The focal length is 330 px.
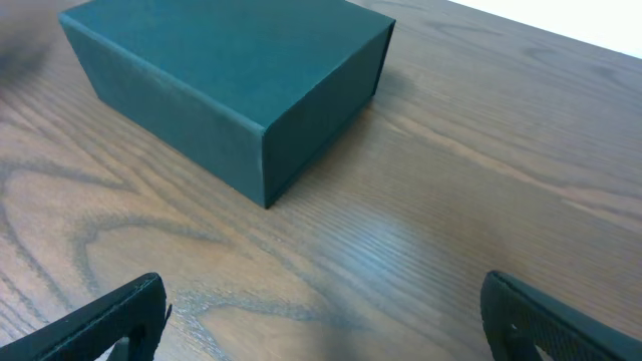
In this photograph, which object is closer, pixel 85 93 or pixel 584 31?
pixel 85 93

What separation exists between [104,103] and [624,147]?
0.52 m

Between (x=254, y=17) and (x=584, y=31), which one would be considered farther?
(x=584, y=31)

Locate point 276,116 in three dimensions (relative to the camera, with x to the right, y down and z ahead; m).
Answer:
(-0.025, -0.037, 0.194)

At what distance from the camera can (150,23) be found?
0.796 ft

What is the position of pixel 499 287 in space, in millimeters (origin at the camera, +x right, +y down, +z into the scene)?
(47, 28, 84)

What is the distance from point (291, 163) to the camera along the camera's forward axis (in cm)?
24.6

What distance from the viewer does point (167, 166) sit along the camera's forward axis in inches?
10.44

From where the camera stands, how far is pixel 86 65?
0.875ft

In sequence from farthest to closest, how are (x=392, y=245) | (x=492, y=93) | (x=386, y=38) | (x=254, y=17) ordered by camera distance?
(x=492, y=93) > (x=386, y=38) > (x=254, y=17) > (x=392, y=245)

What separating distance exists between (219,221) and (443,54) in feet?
1.15

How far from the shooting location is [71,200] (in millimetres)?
238

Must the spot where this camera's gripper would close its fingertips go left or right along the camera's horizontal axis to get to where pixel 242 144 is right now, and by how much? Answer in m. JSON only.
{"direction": "left", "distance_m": 0.048}

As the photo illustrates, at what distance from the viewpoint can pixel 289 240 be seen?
0.23m

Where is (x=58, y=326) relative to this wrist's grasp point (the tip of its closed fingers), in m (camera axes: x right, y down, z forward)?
(-0.053, -0.004, -0.028)

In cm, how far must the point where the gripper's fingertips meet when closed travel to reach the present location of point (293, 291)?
12.5

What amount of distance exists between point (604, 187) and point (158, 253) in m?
0.38

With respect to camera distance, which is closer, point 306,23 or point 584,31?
point 306,23

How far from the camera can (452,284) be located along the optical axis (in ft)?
0.74

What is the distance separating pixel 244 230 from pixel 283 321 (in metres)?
0.07

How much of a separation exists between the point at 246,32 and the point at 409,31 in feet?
0.94

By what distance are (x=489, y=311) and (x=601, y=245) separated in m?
0.24

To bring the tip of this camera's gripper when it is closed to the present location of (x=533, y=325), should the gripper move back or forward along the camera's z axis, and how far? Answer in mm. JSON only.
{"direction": "back", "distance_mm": 25}

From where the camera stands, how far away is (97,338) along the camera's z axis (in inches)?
2.81

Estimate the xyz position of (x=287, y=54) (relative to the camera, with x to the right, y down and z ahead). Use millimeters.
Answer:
(-22, -89, 232)

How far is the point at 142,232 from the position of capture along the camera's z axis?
228 millimetres

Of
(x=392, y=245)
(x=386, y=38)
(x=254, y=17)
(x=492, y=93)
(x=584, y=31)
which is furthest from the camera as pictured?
(x=584, y=31)
